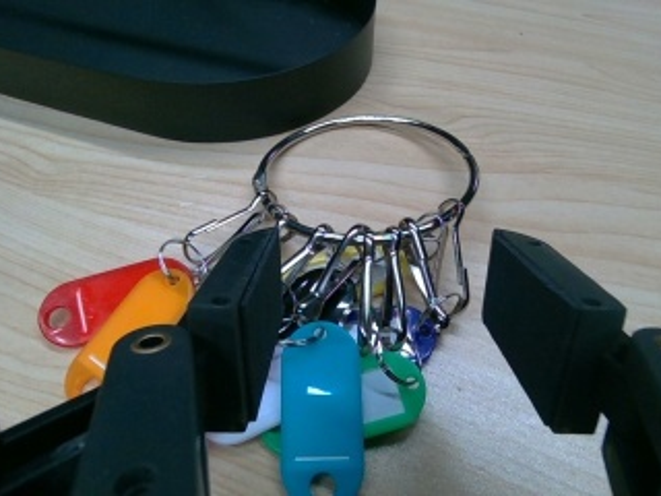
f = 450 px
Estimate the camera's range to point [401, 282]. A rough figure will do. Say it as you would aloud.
One hundred thirty-five millimetres.
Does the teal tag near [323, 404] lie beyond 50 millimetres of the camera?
Yes.
